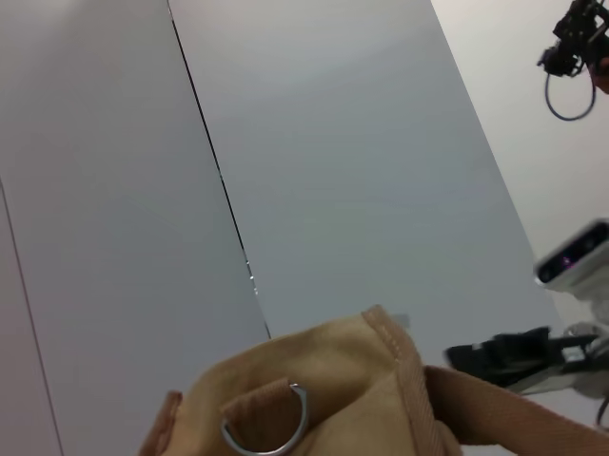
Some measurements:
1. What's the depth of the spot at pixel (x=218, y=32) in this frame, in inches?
Depth: 38.1 in.
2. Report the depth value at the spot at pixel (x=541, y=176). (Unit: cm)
The camera is 77.7 cm from the spot at pixel (x=541, y=176).
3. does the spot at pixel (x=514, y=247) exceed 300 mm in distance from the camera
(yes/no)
yes
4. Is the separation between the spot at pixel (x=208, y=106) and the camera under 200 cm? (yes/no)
yes
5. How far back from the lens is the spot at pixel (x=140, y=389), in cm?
Roughly 62.0 cm from the viewpoint.
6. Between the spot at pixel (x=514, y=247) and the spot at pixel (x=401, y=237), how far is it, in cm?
roughly 14.8 cm
